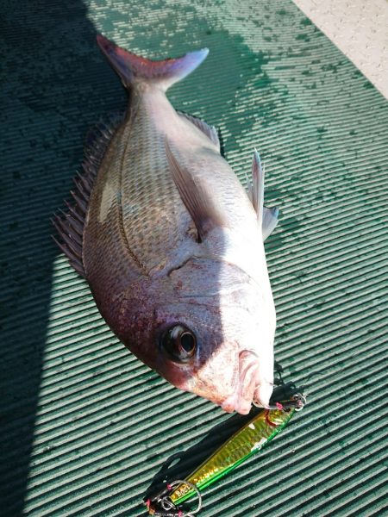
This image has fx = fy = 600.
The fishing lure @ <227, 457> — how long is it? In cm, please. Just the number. 12.0
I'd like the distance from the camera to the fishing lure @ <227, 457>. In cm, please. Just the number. 37.3
